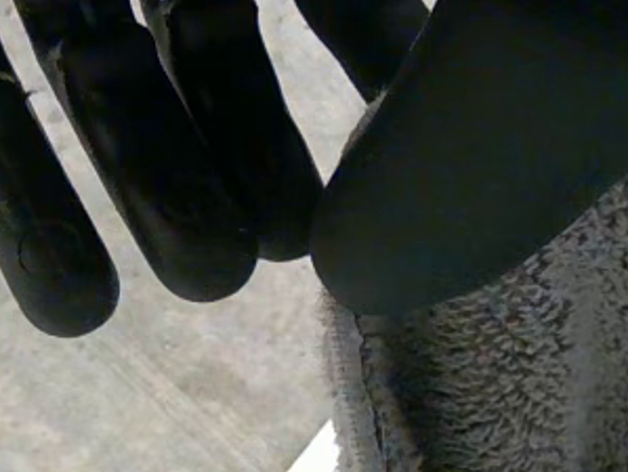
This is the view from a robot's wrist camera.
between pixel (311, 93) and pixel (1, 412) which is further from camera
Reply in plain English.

Pixel (311, 93) is the more distant one.

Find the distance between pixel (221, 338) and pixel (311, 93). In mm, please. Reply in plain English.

~259 millimeters

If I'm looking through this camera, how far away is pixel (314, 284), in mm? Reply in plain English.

Approximately 765 millimeters.

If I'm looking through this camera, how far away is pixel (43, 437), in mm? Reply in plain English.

That's 639 millimeters.

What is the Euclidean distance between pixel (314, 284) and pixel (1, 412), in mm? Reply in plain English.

Around 294 millimeters, point to point.

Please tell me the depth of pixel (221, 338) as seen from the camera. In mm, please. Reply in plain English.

Roughly 717 millimeters from the viewpoint.

